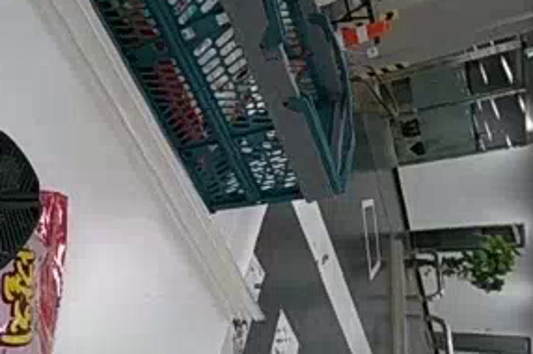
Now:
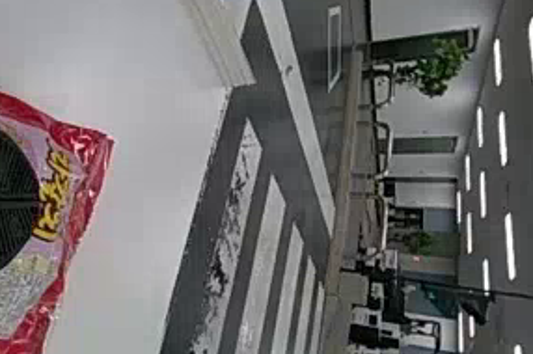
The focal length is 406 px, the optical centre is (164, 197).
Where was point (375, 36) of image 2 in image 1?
[413, 225]
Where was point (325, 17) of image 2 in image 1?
[358, 208]
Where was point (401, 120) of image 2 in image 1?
[457, 315]
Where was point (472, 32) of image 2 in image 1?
[517, 228]
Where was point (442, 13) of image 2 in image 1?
[480, 209]
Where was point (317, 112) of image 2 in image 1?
[360, 300]
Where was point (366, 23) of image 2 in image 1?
[402, 213]
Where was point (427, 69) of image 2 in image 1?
[476, 263]
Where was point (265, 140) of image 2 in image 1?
[302, 334]
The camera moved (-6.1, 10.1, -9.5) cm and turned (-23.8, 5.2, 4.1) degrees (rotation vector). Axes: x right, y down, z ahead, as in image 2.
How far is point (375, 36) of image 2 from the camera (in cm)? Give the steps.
Same point in image 1: (413, 225)
Lens distortion: small
Corrected for the turn = (413, 225) rotated by (23.8, -5.2, -4.1) degrees = (375, 36)
Parallax in x = 375 - 375 = 0 px, too small to triangulate
Depth ≈ 947.5 cm
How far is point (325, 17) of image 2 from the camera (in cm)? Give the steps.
Same point in image 1: (358, 208)
Lens distortion: small
Corrected for the turn = (358, 208) rotated by (23.8, -5.2, -4.1) degrees = (322, 20)
Parallax in x = 322 - 325 = -3 px, too small to triangulate
Depth ≈ 523.5 cm
